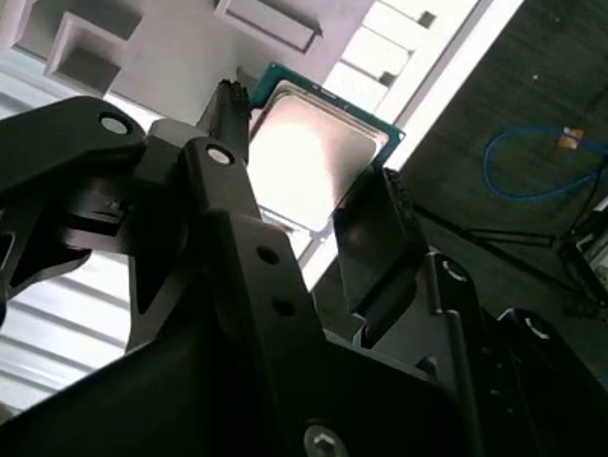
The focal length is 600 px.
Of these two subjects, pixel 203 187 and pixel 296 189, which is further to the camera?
pixel 296 189

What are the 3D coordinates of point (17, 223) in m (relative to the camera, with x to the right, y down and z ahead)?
(-0.044, -0.001, 0.088)

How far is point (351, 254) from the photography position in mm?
146

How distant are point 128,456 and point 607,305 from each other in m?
1.231

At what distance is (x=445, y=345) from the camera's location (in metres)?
0.098

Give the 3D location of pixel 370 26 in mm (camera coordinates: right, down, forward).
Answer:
(38, -114, 336)

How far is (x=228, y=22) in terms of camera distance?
31.3 cm

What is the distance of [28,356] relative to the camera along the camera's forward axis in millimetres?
472

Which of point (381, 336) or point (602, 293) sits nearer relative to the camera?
point (381, 336)

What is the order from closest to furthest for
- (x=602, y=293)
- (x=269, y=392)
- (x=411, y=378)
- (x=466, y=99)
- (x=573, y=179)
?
1. (x=269, y=392)
2. (x=411, y=378)
3. (x=602, y=293)
4. (x=466, y=99)
5. (x=573, y=179)

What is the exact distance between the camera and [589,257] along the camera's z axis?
53.85 inches

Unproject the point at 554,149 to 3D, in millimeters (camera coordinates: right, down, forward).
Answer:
(550, -175, 1354)

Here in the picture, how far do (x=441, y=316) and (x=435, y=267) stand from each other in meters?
0.017

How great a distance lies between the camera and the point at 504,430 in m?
0.083

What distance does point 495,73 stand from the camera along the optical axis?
1.248 meters

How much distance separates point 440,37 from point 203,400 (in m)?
0.313

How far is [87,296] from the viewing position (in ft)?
1.445

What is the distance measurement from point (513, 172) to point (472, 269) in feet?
0.897

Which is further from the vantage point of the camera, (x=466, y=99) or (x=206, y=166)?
(x=466, y=99)

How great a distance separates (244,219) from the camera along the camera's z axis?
9.3cm

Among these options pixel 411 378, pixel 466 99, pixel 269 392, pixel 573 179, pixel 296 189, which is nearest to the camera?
pixel 269 392

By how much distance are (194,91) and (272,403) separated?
303mm

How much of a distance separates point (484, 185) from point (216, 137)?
1.353m
